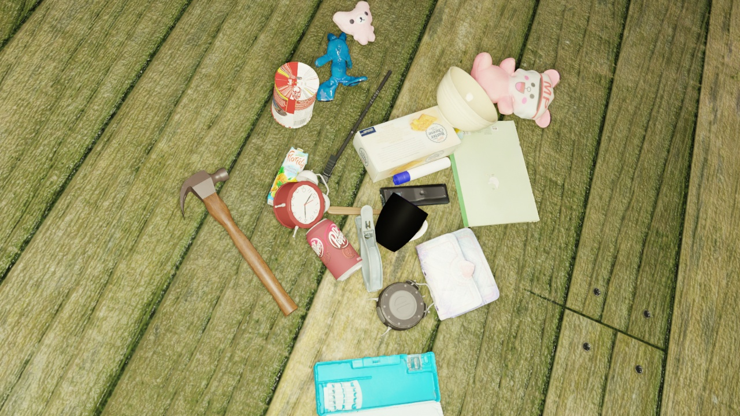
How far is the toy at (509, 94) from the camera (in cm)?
123.5
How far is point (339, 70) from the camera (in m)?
1.130
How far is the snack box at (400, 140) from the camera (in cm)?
113.5
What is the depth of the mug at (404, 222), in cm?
106.2
